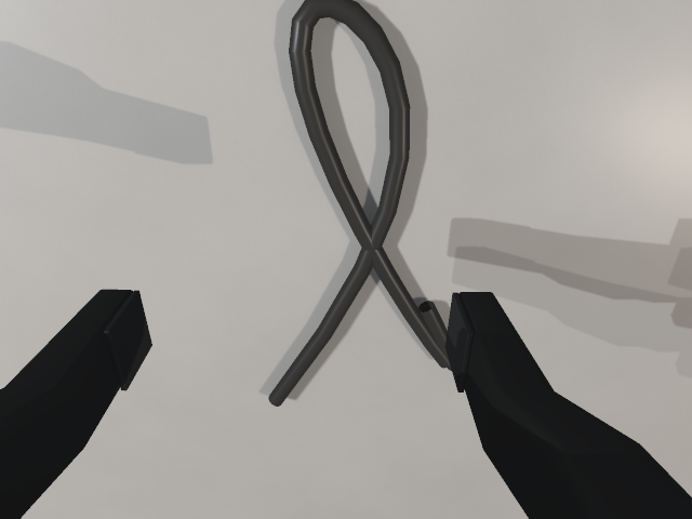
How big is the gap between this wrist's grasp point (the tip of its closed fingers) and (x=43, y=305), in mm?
137

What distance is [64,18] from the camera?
0.137 metres

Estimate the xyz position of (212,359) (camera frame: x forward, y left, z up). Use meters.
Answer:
(0.199, 0.057, -0.042)

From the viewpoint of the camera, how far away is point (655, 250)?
179 millimetres

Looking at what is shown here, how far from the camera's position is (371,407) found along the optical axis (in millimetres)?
215

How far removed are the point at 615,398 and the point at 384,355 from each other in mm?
111

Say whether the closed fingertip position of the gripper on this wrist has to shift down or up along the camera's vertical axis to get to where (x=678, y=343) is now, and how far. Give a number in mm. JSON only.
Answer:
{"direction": "down", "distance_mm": 23}

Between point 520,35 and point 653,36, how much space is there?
0.134 ft

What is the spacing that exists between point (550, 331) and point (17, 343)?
0.220m

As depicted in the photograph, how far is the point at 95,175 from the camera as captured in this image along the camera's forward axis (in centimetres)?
16.0

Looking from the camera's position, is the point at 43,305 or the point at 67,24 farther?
the point at 43,305

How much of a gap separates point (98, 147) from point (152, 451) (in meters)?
0.148

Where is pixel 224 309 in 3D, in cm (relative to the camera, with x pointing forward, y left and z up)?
(18.7, 4.8, -2.0)

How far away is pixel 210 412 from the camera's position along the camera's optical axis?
214 mm

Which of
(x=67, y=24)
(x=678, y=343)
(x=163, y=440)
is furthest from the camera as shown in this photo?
(x=163, y=440)

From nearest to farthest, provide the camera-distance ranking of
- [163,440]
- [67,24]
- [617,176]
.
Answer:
[67,24], [617,176], [163,440]

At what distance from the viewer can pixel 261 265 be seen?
17.8 cm

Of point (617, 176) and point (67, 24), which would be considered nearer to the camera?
point (67, 24)

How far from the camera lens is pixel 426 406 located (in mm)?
216

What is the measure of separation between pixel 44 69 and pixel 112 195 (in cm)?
4.2

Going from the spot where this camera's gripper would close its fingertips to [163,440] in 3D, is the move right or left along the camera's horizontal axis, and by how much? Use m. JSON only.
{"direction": "left", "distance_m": 0.076}

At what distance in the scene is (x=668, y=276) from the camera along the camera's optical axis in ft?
0.607

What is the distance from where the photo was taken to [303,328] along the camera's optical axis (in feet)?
0.632

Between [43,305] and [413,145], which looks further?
[43,305]

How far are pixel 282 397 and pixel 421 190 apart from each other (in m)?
0.106

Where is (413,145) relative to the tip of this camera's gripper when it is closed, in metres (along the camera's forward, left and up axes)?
(0.057, -0.033, 0.051)

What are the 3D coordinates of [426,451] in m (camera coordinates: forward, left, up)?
(0.231, -0.040, -0.094)
